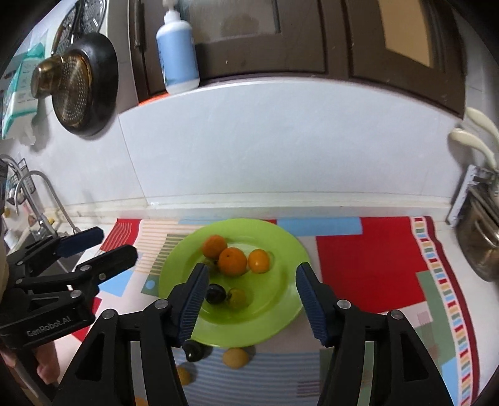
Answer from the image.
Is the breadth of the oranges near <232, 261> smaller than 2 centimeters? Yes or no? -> No.
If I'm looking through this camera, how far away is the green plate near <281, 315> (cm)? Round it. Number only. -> 20
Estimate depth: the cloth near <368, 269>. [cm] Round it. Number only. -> 25
